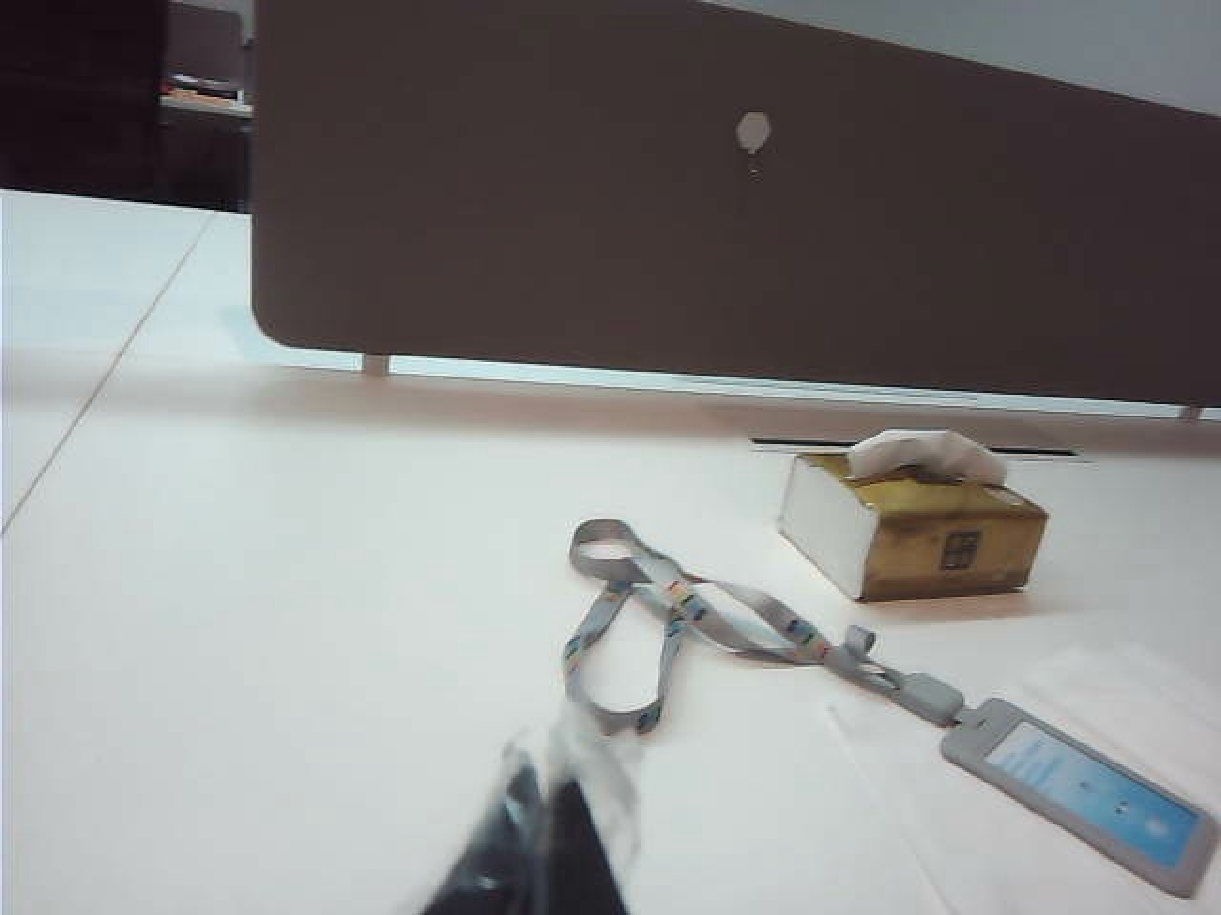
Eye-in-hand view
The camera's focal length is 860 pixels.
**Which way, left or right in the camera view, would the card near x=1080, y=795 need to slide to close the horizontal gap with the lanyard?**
Left.

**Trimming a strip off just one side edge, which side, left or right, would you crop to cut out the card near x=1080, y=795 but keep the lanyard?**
Right.

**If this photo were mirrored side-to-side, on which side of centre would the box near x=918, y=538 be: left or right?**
Left.

